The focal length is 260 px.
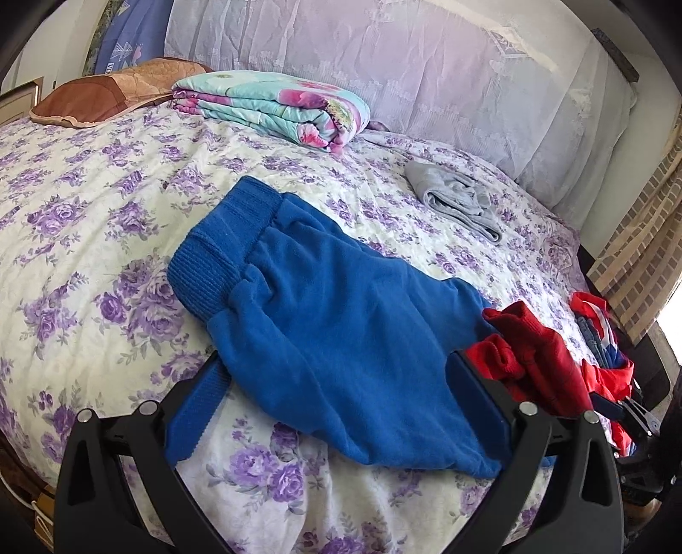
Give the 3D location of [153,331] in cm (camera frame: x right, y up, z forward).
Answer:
(-9.5, -2.6, 10.9)

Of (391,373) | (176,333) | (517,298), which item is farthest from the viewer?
(517,298)

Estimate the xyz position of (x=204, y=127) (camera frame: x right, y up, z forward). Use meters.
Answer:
(-0.225, 0.260, 0.348)

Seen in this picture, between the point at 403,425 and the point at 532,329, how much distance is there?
0.466ft

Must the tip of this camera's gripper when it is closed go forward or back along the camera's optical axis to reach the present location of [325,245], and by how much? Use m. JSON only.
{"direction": "forward", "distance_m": 0.021}

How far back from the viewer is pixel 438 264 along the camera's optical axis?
0.336 metres

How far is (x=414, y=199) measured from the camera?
19.62 inches

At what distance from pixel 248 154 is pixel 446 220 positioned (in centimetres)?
39.1

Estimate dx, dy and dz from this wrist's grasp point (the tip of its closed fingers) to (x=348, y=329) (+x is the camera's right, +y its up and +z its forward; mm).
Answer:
(6, 7, 18)

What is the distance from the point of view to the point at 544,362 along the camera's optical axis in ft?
0.509

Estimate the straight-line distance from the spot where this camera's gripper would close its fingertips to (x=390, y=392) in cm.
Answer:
4.2

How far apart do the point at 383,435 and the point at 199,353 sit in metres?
0.098

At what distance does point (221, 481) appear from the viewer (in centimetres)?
7.9

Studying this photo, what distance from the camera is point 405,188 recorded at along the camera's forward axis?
545 millimetres

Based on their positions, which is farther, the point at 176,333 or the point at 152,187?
the point at 152,187

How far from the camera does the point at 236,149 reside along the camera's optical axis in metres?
0.330

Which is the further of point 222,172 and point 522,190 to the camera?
point 522,190

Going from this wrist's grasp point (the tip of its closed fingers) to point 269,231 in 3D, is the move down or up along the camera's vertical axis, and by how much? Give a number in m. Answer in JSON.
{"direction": "up", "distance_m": 0.063}

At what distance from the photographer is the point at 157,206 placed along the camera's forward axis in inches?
7.17

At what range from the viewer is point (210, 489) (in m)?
0.074

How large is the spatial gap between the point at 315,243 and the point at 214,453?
0.123 metres

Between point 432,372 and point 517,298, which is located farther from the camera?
point 517,298

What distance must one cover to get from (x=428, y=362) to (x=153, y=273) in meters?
0.186

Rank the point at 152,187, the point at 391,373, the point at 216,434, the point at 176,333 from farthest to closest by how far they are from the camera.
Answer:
the point at 152,187 → the point at 391,373 → the point at 176,333 → the point at 216,434

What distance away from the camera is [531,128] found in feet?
2.009

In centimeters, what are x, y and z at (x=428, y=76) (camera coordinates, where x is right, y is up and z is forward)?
(29.9, 67.0, 63.0)

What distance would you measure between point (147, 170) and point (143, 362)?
0.236m
